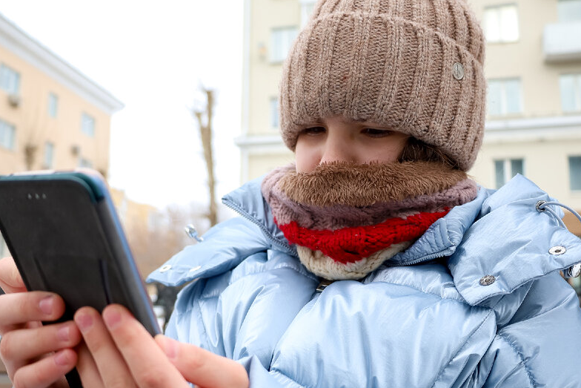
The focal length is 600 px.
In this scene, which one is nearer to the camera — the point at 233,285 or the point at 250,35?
the point at 233,285

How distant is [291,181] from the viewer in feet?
4.64

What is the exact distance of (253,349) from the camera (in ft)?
4.13

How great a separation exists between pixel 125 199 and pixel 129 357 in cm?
2560

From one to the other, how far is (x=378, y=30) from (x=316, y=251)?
0.52 m

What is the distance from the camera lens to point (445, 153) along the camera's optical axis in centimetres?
143

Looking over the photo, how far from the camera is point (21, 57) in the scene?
81.1 ft

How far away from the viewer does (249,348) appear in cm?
126

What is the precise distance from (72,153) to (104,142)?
3.20 metres

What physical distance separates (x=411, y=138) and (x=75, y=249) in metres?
0.92

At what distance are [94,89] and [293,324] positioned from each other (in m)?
30.8

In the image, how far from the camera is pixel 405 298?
1.23 meters

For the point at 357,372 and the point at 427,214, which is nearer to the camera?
the point at 357,372

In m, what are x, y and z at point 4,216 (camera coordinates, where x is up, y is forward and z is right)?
(-0.03, 0.76, -0.38)

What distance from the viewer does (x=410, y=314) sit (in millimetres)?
1190

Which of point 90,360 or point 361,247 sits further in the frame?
point 361,247

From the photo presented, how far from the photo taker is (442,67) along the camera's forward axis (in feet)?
4.55

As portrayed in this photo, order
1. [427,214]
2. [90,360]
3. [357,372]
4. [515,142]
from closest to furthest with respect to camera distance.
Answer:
[90,360] < [357,372] < [427,214] < [515,142]

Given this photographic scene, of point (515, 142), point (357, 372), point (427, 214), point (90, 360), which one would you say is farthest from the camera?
point (515, 142)

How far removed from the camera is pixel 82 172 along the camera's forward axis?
67 cm

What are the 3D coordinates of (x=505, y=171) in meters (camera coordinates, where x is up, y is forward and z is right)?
(0.61, 16.75, 5.86)

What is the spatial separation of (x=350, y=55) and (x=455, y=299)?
0.58 meters

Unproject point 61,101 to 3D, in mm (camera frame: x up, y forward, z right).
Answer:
(4356, 27523, -10750)
